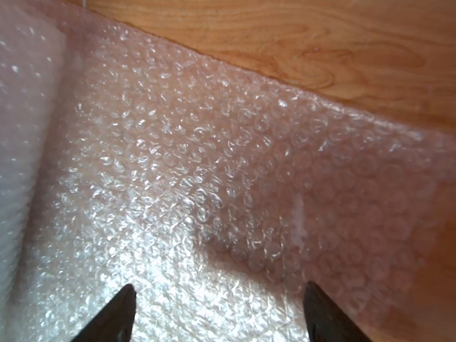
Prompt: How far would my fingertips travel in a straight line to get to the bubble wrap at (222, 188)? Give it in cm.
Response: The bubble wrap at (222, 188) is 5.1 cm away.

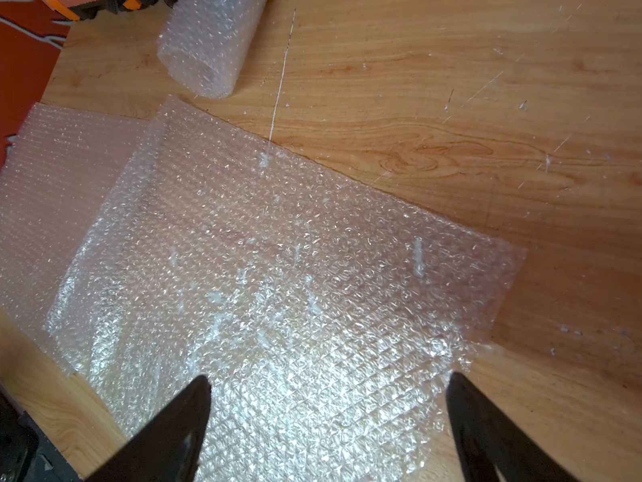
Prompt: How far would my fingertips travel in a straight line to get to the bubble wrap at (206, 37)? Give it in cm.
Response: The bubble wrap at (206, 37) is 31.0 cm away.

